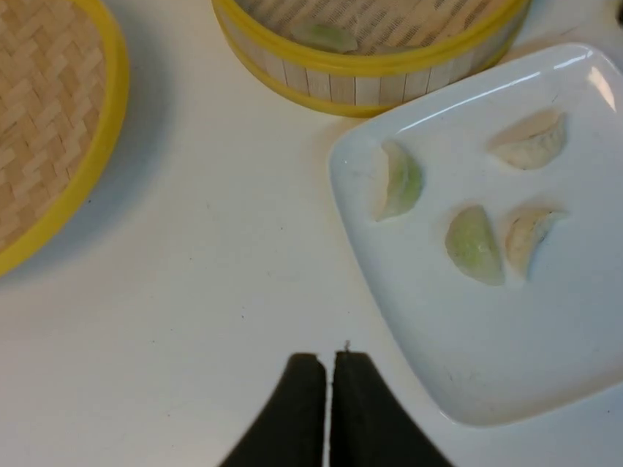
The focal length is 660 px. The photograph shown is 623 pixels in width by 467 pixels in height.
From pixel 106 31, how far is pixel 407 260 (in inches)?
10.41

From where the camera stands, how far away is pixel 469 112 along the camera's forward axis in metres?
0.497

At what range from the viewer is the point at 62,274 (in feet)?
1.594

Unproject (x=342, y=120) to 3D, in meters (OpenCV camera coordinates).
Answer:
(0.024, -0.087, 0.510)

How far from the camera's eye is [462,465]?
0.426 meters

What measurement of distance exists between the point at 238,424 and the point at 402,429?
0.376 m

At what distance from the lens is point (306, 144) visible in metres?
0.505

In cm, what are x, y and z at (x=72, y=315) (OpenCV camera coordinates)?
(-17.2, 5.9, 47.6)

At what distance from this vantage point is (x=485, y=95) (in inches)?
19.57

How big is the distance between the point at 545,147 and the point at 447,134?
71mm

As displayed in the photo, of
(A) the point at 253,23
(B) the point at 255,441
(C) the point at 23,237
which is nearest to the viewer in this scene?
(B) the point at 255,441

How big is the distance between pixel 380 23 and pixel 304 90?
0.252 feet

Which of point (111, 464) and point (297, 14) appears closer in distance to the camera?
point (111, 464)

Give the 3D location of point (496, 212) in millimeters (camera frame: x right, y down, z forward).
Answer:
(132, -15, 472)

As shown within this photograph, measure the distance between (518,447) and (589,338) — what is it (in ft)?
0.286

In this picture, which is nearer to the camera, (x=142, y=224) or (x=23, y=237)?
(x=23, y=237)

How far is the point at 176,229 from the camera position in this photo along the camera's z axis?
0.491 m

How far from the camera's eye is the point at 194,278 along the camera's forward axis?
0.478 meters

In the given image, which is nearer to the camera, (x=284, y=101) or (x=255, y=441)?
(x=255, y=441)

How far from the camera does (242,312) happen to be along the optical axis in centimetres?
46.8

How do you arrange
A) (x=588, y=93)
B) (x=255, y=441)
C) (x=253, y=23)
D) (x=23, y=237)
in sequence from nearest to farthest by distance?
(x=255, y=441) → (x=23, y=237) → (x=253, y=23) → (x=588, y=93)

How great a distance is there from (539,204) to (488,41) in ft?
0.399

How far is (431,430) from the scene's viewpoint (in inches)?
17.04
